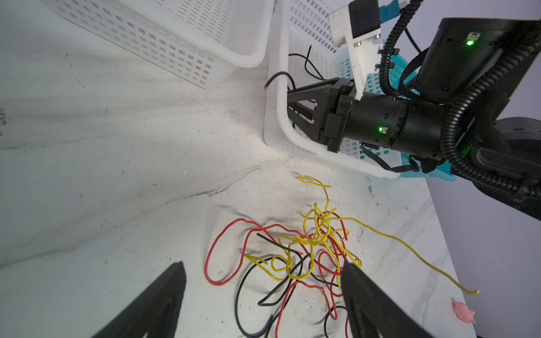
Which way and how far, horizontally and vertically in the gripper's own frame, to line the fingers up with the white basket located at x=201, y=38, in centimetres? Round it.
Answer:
left by 6 and up by 11
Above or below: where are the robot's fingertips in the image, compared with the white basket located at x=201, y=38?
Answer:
below
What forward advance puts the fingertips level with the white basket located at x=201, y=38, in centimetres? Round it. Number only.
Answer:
16
